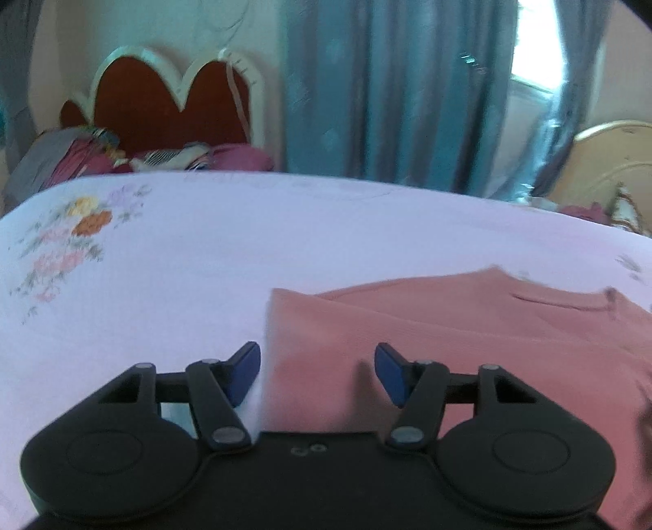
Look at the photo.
**Question:** Find out if the bedsheet near (285, 237) is farther than 35 cm from the camera
(Y/N)
**Answer:** N

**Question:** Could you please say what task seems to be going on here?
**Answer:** The gripper seems to be folding or straightening a garment laid out on a flat surface.

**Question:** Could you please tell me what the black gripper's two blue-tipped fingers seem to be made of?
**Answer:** They seem to be made of hard plastic, possibly with softer rubbery tips.

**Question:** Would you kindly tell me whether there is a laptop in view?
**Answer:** No, there isn't.

